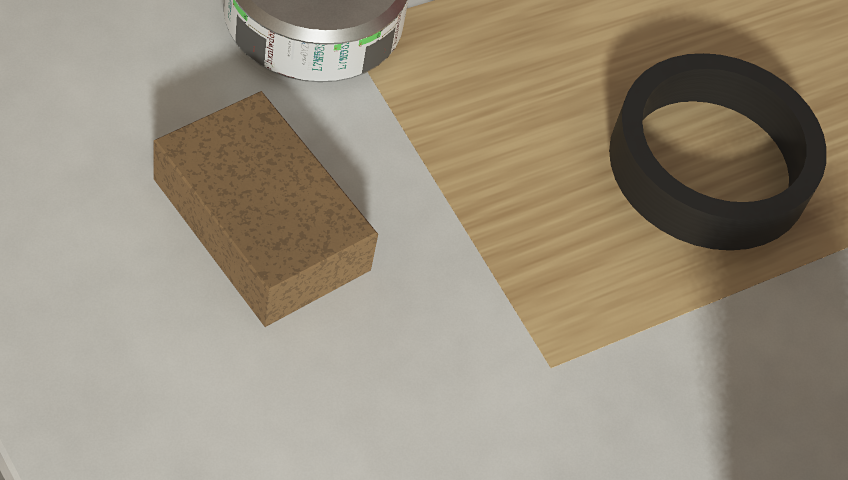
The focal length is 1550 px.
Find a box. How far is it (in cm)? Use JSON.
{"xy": [263, 207], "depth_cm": 63.3}
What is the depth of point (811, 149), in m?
0.70
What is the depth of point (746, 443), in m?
0.64
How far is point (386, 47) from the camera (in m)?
0.71
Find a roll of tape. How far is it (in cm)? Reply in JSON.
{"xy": [744, 98], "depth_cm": 72.9}
